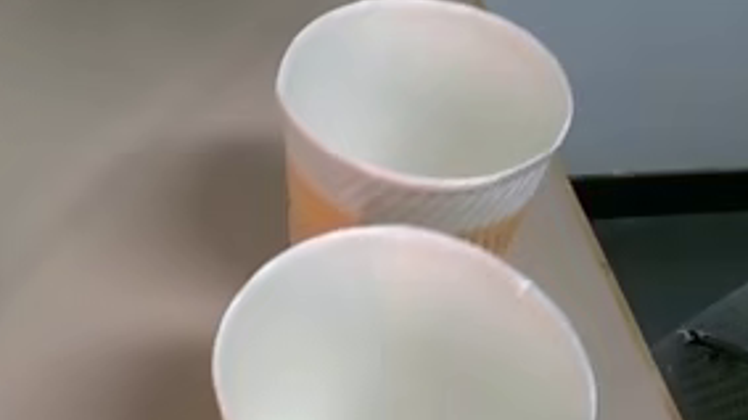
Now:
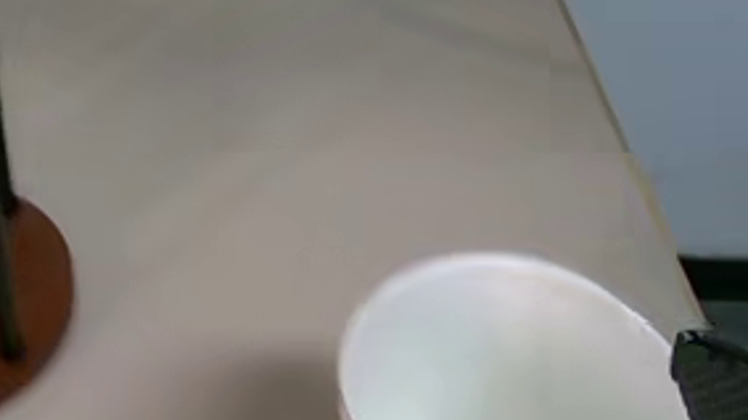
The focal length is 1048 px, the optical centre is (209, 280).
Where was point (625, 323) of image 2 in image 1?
[513, 288]
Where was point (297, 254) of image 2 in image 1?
[186, 230]
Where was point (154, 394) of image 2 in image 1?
[45, 392]
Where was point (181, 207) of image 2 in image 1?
[63, 188]
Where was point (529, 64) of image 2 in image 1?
hidden
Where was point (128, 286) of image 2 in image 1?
[12, 278]
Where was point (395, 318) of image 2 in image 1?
[275, 305]
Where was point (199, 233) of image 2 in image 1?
[84, 215]
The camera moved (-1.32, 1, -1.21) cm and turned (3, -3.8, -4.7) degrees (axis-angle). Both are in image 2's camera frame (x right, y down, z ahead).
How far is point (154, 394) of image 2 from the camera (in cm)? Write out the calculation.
Match in image 1: (45, 392)
Lens distortion: small
With the camera's turn undone = (45, 392) rotated by (-3, 3.8, 4.7) degrees = (104, 436)
Disparity in x = 104 - 154 = -50 px
Pixels from centre = 104 - 209 = -105 px
Depth = (focal length · move right - pixels from centre · move ahead) / disparity = (1048 · (-1.32) - (-105) · (-1.21)) / (-50) = (-1383.36 - 127.05) / (-50) = -1510.41 / (-50) = 30.2 cm
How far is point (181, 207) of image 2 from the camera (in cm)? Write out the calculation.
Match in image 1: (63, 188)
Lens distortion: small
With the camera's turn undone = (63, 188) rotated by (-3, 3.8, 4.7) degrees = (139, 235)
Disparity in x = 139 - 181 = -42 px
Pixels from centre = 139 - 209 = -70 px
Depth = (focal length · move right - pixels from centre · move ahead) / disparity = (1048 · (-1.32) - (-70) · (-1.21)) / (-42) = (-1383.36 - 84.7) / (-42) = -1468.06 / (-42) = 35.0 cm
